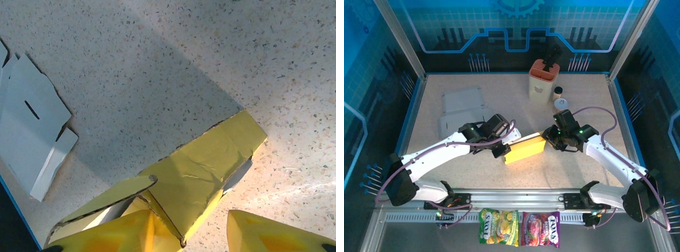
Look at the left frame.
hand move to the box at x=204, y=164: 0.7 centimeters to the right, 0.7 centimeters up, 3.2 centimeters forward.
